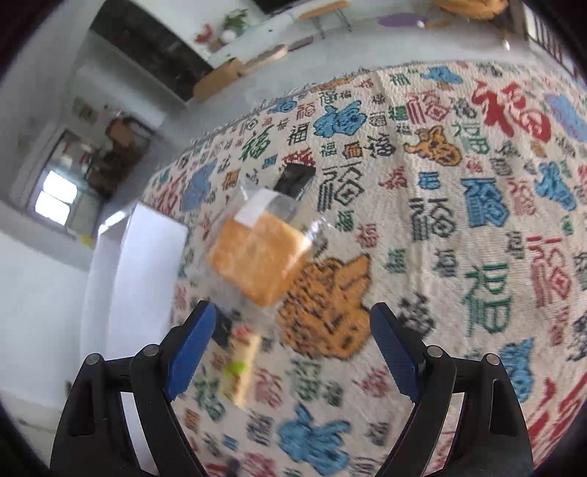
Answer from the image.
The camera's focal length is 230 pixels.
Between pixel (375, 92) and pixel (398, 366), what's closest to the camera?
Pixel (398, 366) is in front.
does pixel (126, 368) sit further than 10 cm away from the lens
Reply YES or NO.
NO
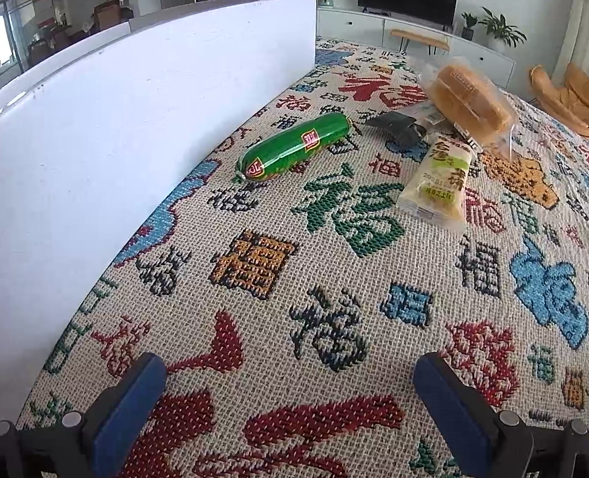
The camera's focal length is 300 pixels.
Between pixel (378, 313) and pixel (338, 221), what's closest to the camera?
Pixel (378, 313) is in front.
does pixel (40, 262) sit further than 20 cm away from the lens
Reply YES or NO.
NO
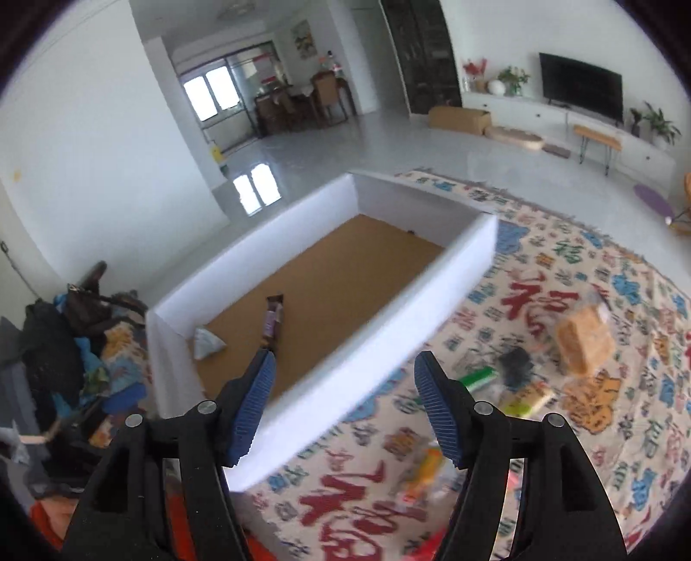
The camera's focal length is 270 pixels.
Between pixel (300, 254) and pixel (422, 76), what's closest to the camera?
Pixel (300, 254) is in front.
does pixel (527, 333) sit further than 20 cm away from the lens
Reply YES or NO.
YES
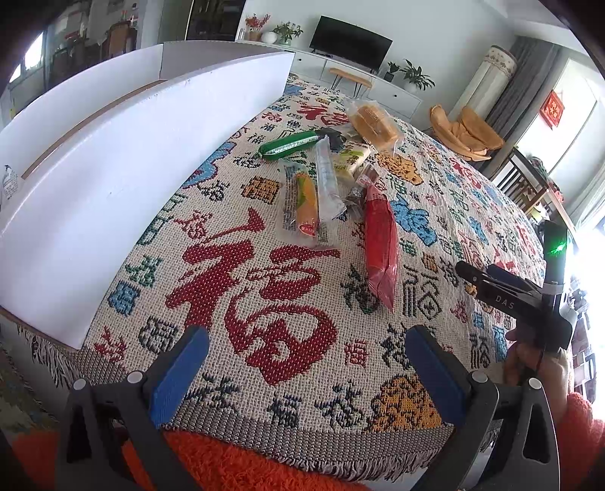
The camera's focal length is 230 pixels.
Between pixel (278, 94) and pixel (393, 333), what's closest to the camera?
Pixel (393, 333) is in front.
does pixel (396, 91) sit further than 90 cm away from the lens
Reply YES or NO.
YES
